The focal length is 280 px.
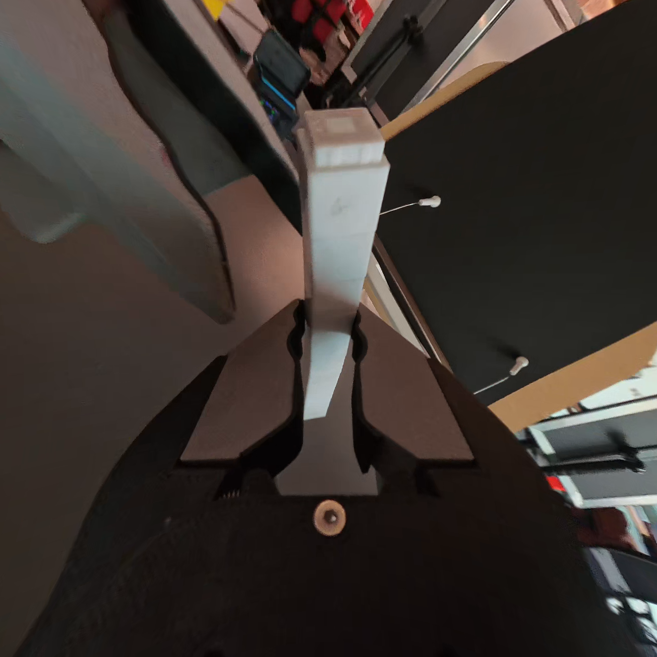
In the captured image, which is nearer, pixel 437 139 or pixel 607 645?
pixel 607 645

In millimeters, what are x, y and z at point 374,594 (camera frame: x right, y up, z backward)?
(7, -40, -41)

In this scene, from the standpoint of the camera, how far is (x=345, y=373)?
0.324 m

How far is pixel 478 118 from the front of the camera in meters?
0.267

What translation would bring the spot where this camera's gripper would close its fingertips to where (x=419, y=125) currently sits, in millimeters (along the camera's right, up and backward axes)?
(89, 185, -118)

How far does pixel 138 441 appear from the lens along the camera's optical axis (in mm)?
67

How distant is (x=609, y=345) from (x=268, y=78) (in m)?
0.512

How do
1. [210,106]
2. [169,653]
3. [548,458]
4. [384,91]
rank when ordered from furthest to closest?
[548,458]
[384,91]
[210,106]
[169,653]

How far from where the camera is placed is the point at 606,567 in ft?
6.027

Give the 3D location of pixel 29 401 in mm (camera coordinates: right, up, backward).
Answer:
(-147, -36, -135)

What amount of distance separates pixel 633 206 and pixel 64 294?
1.571 ft

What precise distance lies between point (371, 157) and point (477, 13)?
0.768 metres

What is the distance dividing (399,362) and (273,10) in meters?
2.866

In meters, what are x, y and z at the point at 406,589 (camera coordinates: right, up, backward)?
(0.012, -0.040, -0.042)

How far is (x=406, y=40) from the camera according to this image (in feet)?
1.944

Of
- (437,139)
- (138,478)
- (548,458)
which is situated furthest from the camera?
(548,458)

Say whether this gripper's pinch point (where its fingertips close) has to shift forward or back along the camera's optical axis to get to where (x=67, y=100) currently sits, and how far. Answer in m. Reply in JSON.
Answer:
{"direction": "back", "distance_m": 0.101}

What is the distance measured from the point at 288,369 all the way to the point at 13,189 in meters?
0.090

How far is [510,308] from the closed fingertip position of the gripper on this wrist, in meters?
0.224

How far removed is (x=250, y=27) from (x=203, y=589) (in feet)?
2.628

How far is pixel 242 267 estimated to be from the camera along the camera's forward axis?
0.893ft

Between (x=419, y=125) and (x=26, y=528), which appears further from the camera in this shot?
(x=419, y=125)

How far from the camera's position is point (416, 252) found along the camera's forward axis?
10.98 inches

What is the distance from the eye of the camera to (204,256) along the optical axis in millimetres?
71

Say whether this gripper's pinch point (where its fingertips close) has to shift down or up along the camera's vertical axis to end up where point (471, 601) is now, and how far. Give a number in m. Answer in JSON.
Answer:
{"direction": "down", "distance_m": 0.054}

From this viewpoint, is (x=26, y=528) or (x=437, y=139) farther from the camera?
(x=437, y=139)

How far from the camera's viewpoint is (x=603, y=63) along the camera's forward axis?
26.5cm
